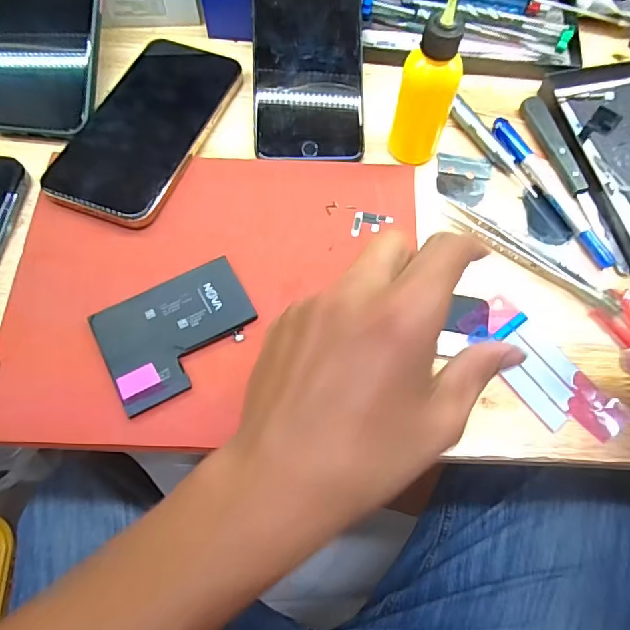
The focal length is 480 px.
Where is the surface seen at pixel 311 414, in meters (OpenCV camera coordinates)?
(-0.001, 0.035, 0.166)

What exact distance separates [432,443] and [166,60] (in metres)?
0.332

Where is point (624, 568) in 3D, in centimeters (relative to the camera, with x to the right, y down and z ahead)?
(25.3, 20.7, 38.1)

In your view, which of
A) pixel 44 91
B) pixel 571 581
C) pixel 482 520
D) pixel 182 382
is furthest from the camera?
pixel 482 520

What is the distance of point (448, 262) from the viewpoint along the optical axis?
18.0 cm

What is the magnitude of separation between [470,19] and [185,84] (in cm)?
22.8

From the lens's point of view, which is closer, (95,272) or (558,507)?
(95,272)

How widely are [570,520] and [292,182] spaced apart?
1.164 ft

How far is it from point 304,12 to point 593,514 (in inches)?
17.67

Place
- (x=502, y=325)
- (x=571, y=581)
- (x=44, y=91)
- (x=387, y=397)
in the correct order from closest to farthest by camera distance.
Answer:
(x=387, y=397)
(x=502, y=325)
(x=44, y=91)
(x=571, y=581)

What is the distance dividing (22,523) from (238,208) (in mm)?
444

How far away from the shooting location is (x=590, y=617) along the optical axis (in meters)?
0.361

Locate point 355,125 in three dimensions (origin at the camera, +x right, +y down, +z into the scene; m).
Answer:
(0.028, -0.132, 0.338)

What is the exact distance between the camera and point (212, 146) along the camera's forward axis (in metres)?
0.336

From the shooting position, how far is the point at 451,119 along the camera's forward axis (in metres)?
0.353

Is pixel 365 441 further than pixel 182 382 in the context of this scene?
No

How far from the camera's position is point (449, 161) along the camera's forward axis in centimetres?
34.4

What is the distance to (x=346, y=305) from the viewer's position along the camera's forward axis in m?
0.169

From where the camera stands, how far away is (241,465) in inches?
6.81

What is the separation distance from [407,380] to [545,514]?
0.327m

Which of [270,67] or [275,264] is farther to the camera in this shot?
[270,67]

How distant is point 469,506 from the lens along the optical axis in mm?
451

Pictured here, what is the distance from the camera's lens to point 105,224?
29.9 cm
